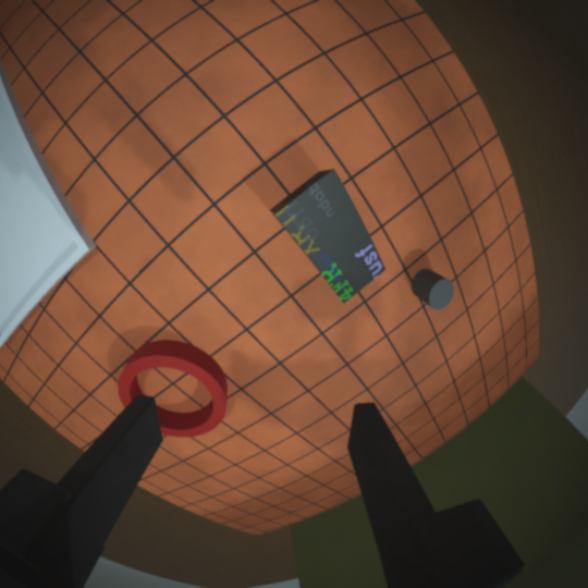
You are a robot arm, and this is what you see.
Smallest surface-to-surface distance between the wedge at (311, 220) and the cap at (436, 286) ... 3.1cm
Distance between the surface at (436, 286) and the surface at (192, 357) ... 20.4cm
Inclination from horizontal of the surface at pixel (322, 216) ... 20 degrees
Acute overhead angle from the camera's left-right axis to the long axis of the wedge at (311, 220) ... 53 degrees
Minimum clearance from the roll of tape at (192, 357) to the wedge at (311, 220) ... 11.6cm
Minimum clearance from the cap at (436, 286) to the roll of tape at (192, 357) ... 18.4cm
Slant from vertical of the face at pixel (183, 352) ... 0 degrees
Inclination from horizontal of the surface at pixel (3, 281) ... 0 degrees
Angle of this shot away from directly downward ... 24 degrees
